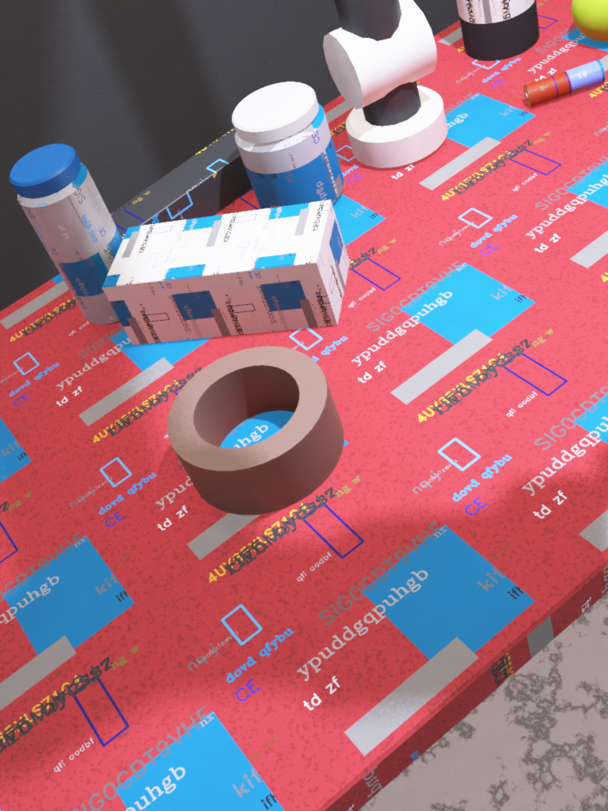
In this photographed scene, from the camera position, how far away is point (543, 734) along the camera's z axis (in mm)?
1337

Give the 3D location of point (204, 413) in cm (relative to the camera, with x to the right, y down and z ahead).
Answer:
(-7.0, 0.6, 68.9)

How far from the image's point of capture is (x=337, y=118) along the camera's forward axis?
3.233ft

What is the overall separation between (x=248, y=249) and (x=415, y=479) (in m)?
0.23

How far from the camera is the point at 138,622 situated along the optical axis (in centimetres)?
62.5

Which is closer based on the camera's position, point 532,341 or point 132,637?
point 132,637

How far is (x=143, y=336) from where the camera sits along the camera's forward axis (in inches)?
31.97

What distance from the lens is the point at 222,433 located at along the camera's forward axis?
713mm

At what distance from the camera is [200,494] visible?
68.0 centimetres

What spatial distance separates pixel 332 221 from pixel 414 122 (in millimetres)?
167

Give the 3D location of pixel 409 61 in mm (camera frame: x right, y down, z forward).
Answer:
(91, -295, 837)

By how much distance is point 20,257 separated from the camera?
1.21 meters

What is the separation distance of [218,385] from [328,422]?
91mm

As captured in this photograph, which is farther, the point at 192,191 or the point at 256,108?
the point at 192,191

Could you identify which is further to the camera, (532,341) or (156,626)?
(532,341)

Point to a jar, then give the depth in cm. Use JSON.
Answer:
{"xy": [70, 223], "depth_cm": 77.1}

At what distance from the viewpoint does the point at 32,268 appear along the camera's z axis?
1231 millimetres

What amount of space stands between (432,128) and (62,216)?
1.117 feet
